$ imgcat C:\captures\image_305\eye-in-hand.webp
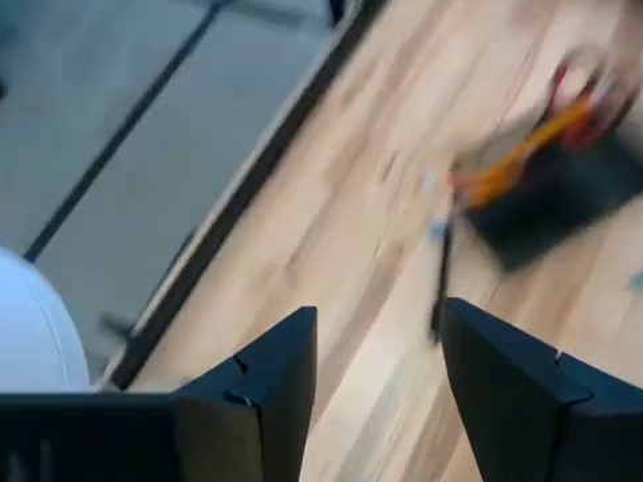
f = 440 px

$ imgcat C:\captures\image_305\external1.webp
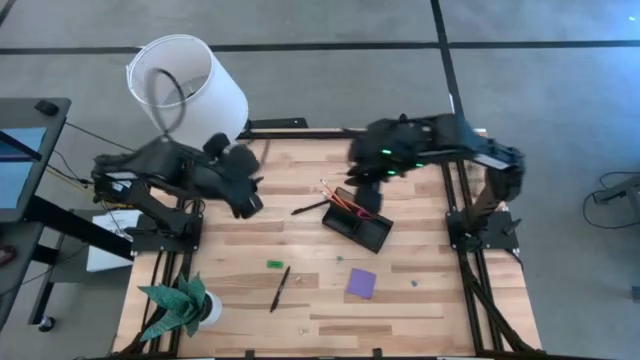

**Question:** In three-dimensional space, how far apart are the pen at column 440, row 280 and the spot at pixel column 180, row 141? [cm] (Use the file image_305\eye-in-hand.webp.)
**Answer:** 160.8 cm

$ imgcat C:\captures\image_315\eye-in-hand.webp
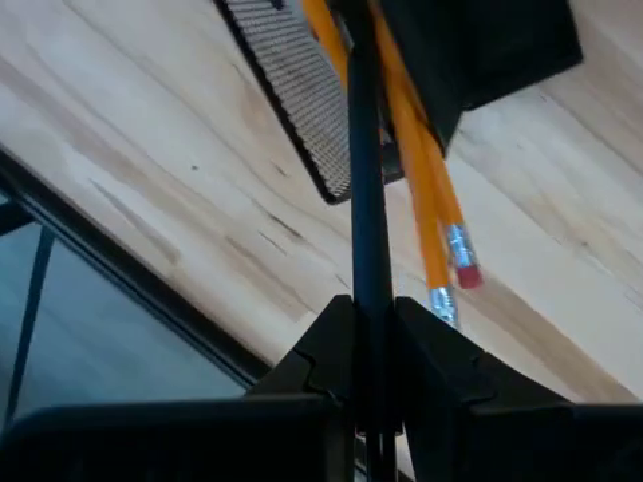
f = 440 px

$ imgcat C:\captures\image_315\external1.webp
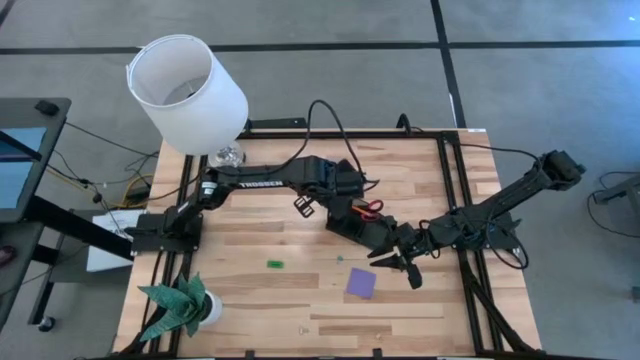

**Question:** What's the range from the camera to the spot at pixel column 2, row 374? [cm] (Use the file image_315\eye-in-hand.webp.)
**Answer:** 295.9 cm

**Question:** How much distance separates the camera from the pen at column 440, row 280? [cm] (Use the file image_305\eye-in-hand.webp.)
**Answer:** 47.6 cm

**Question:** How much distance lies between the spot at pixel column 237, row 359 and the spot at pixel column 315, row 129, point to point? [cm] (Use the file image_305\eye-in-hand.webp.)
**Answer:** 56.0 cm

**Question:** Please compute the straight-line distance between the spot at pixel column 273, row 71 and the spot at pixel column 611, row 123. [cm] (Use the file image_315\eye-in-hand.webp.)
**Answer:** 16.9 cm

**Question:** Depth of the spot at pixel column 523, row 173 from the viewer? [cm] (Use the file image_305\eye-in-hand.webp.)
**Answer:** 41.6 cm

